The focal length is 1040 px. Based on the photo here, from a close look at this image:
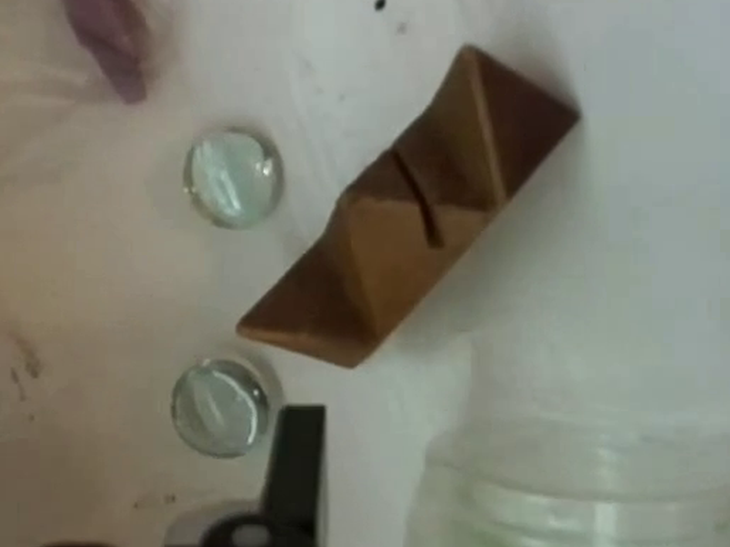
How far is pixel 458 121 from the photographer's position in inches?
6.48

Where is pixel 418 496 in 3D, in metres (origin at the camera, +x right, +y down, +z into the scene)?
(0.010, 0.043, 0.199)

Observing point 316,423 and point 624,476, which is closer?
point 316,423

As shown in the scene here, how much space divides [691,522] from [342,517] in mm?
66

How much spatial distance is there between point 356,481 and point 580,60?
8.9 centimetres

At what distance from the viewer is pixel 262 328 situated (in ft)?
0.587

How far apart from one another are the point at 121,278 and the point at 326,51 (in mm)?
61

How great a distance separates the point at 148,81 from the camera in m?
0.192

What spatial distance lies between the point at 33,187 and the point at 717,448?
0.449ft

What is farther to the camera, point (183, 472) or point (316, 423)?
point (183, 472)

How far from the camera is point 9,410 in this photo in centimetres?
22.0

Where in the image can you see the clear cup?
(600, 522)

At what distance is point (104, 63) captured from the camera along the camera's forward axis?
0.623 ft

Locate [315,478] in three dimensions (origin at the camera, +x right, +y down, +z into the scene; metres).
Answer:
(-0.007, 0.027, 0.136)

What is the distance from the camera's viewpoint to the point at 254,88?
187mm

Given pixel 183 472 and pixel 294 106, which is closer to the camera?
pixel 294 106

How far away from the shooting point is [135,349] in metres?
0.207

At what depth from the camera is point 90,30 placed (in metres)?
0.187
